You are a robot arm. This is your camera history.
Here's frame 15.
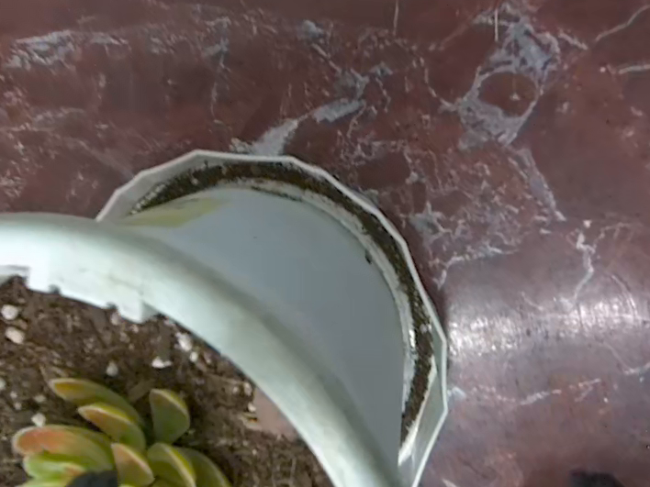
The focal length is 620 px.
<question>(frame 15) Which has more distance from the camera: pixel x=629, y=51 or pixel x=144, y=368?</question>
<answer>pixel x=629, y=51</answer>
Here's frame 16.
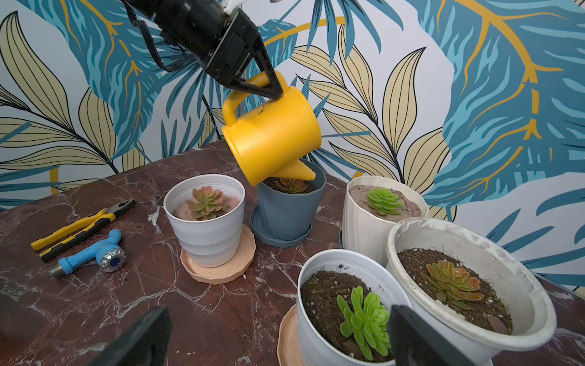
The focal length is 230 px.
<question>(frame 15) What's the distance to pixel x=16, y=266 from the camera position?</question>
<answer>around 12.8 centimetres</answer>
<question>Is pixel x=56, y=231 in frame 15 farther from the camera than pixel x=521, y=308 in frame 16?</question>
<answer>no</answer>
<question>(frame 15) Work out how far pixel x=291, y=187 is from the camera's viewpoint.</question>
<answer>around 25.9 centimetres</answer>
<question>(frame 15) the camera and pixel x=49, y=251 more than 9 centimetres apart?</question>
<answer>yes</answer>
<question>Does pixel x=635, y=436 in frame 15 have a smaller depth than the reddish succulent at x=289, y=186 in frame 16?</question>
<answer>yes</answer>
